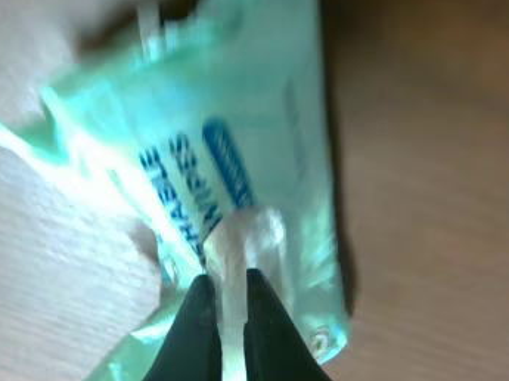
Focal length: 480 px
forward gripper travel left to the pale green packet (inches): 1
